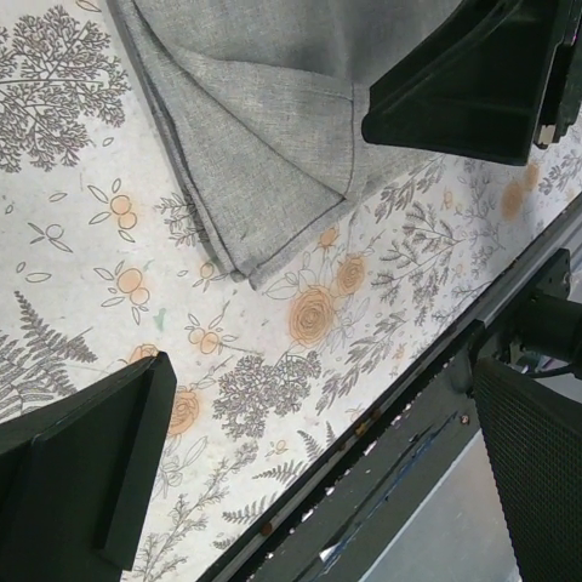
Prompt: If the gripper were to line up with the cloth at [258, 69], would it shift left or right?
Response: left

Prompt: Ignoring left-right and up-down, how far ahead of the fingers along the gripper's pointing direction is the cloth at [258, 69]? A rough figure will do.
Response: 18cm

